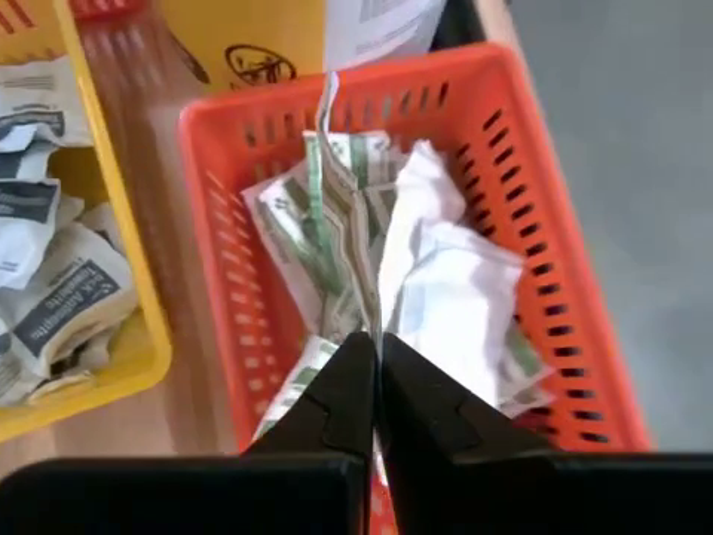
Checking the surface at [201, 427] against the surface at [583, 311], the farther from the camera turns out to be the surface at [201, 427].
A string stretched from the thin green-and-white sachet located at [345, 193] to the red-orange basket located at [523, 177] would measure 6.0 centimetres.
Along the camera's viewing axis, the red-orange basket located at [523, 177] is 16.5 centimetres out.
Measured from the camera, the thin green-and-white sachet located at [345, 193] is 16.8 centimetres away.
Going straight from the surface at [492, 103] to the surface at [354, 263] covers 7.4 centimetres.
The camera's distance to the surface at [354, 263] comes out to 16.1 centimetres.
